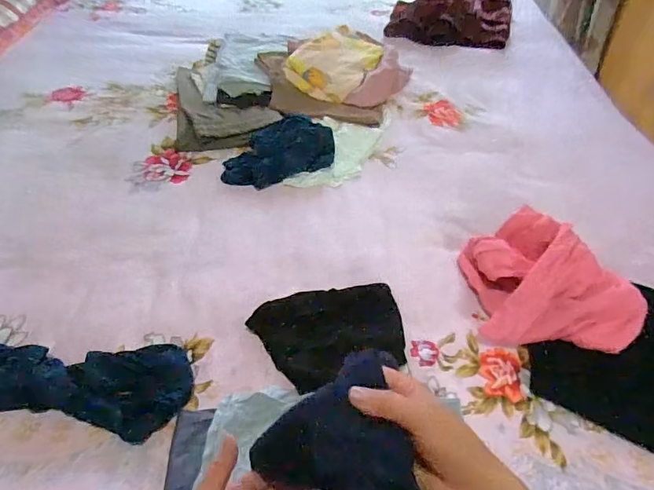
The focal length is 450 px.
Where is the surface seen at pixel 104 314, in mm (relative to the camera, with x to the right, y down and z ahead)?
(-352, 110, 712)

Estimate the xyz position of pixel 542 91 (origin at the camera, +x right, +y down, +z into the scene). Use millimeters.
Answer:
(593, -423, 1237)

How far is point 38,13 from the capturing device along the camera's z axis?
1.46m

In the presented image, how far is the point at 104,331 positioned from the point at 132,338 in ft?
0.15

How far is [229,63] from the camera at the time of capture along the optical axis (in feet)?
3.79

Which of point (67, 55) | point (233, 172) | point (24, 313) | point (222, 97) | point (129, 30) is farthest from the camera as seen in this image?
point (129, 30)

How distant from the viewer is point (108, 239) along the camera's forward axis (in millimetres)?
815

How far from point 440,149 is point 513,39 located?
66.1 cm

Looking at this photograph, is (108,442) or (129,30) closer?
(108,442)

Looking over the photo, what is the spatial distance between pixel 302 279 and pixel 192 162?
16.94 inches

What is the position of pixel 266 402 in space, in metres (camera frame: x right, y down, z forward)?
(-0.079, 0.207, 0.589)

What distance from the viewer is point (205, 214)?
0.88 m

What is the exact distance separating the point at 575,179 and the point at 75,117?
3.824ft

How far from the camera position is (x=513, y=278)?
698 mm

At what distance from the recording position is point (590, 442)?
590mm

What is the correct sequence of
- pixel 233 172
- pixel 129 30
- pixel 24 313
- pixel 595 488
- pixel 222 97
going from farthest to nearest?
1. pixel 129 30
2. pixel 222 97
3. pixel 233 172
4. pixel 24 313
5. pixel 595 488

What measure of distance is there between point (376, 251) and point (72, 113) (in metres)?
0.84

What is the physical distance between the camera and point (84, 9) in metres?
1.52

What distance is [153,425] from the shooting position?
0.60 m

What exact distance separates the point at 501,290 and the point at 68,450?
652 mm

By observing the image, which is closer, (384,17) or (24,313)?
(24,313)

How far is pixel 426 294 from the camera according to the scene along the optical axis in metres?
0.73

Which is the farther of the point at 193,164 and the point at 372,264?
the point at 193,164
